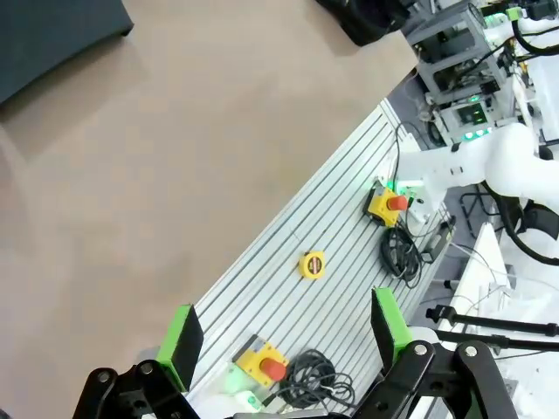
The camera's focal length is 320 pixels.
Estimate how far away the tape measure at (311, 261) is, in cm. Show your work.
True size ≈ 6.0 cm
Edges: (311, 251), (311, 278)
Apparent size = 278 - 251 = 27 px
Depth = focal length · true size / apparent size = 320 · 6.0 / 27 = 71.1 cm
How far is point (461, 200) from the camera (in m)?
2.576
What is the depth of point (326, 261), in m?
0.740
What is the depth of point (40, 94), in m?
0.320
